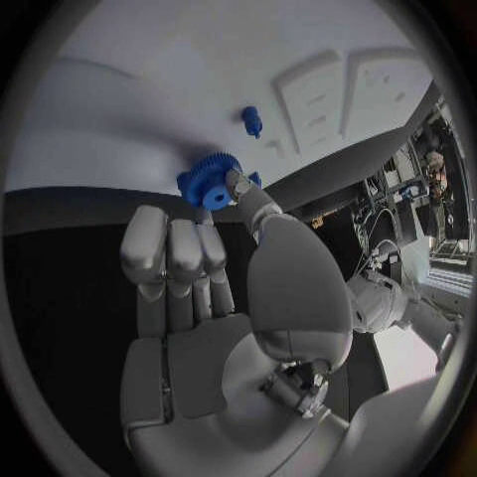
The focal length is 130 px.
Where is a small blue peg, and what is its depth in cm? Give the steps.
Position in the image: (250, 119)
Endpoints: (246, 107), (259, 138)
Apparent size = √((259 − 246)² + (138 − 107)²) = 34 px
True size ≈ 2.3 cm
Distance = focal length × true size ÷ apparent size = 130 × 2.3 ÷ 34 = 8.8 cm
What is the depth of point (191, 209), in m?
0.262
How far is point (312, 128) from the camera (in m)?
0.110
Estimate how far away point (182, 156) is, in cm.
11.6
